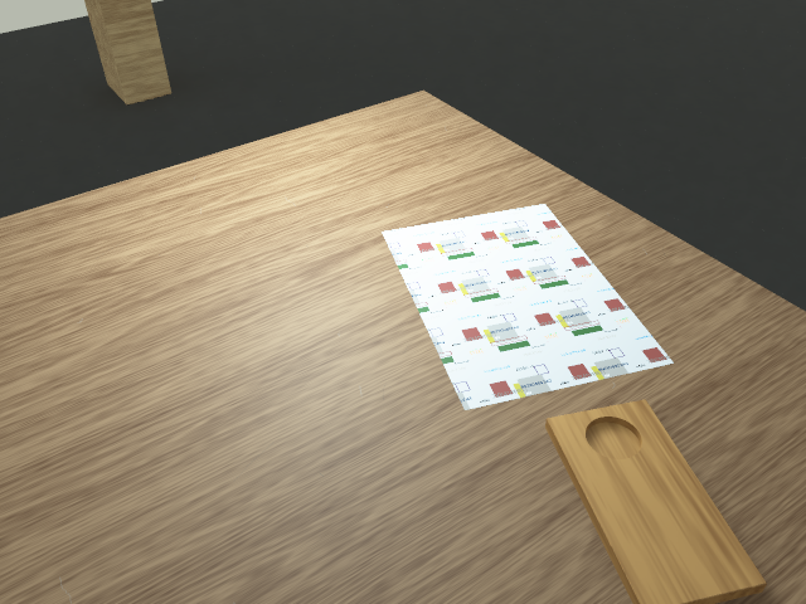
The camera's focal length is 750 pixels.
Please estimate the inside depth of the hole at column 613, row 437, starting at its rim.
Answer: approx. 0.007 m
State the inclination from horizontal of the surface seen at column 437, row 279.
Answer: approx. 0°
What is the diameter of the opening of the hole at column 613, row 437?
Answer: approx. 0.046 m
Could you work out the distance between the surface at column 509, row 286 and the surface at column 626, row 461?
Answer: approx. 0.255 m
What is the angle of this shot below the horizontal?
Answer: approx. 39°
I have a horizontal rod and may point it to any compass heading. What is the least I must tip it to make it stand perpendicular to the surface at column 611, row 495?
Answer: approx. 90°
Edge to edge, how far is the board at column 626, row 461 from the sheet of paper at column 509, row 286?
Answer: approx. 0.038 m
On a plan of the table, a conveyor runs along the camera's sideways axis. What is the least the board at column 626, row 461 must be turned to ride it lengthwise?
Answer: approx. 77°
